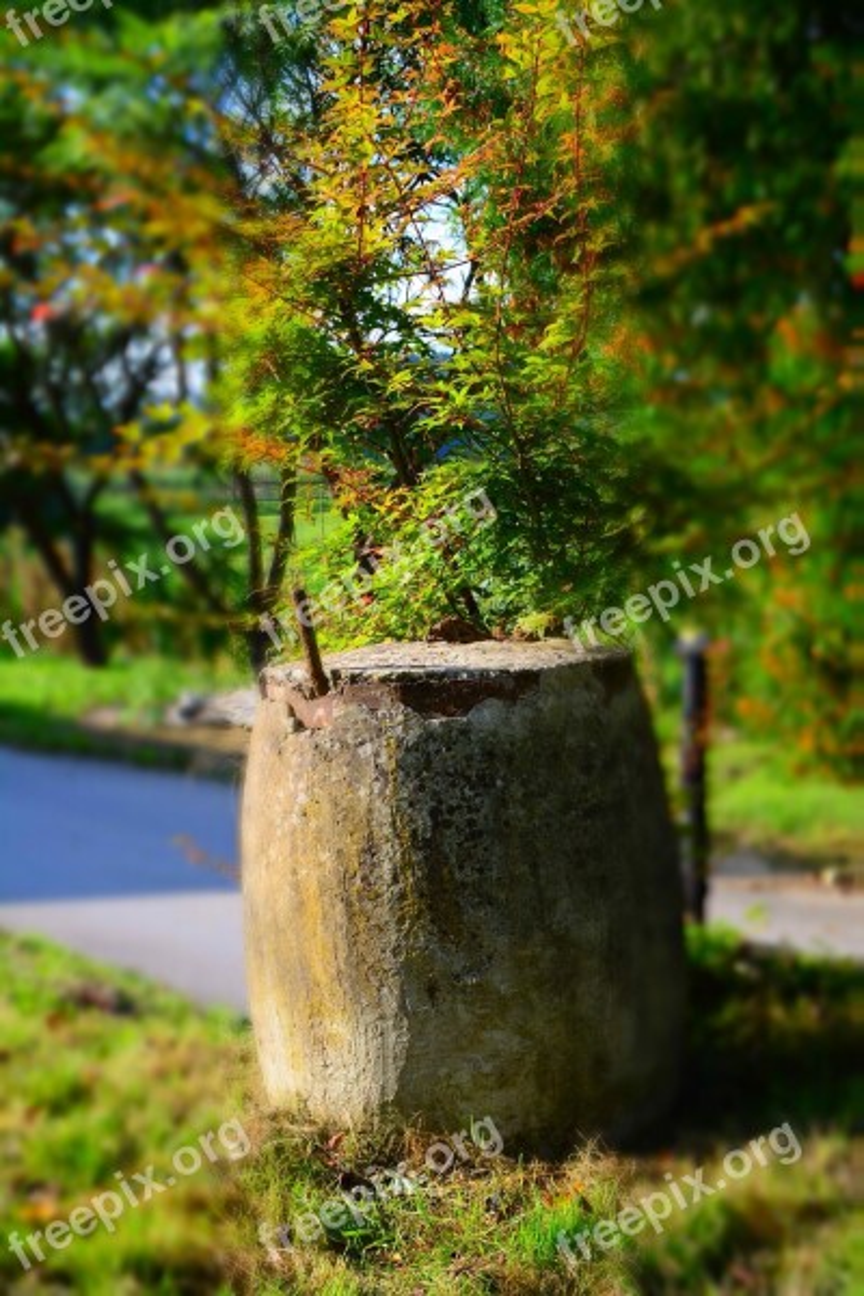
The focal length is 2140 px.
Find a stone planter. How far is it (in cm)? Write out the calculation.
Position in the image: (463, 893)
Edge pixels: (407, 646), (519, 1143)
Size in pixels = √((519 - 407)² + (1143 - 646)²) = 509 px
True size ≈ 65.8 cm
Distance = focal length · true size / size in pixels = 2140 · 65.8 / 509 = 276.6 cm
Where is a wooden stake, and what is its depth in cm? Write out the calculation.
Position in the image: (309, 646)
Edge pixels: (297, 590), (322, 696)
Size in pixels = √((322 - 297)² + (696 - 590)²) = 109 px
True size ≈ 14.0 cm
Distance = focal length · true size / size in pixels = 2140 · 14.0 / 109 = 274.9 cm
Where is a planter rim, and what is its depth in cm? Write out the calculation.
Position in the image: (430, 675)
Edge pixels: (262, 692), (629, 653)
Size in pixels = √((629 - 262)² + (692 - 653)²) = 369 px
True size ≈ 47.4 cm
Distance = focal length · true size / size in pixels = 2140 · 47.4 / 369 = 274.9 cm
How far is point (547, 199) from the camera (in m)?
2.686
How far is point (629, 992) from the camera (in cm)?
288.9
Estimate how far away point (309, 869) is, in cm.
277.8
